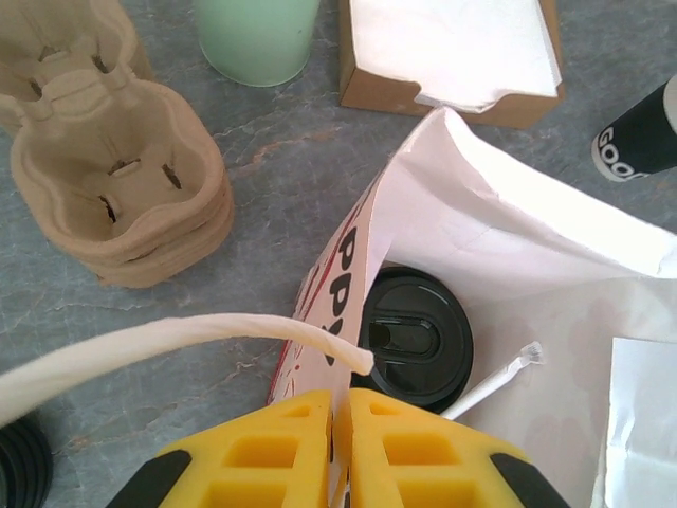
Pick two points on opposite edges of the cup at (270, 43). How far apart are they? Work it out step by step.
Physical size ≈ 10.1 cm
Edge pixels: (199, 43), (311, 43)
Size in pixels = 311 − 199 = 112 px
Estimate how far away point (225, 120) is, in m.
0.375
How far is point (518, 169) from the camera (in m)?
0.146
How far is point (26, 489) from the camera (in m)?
0.253
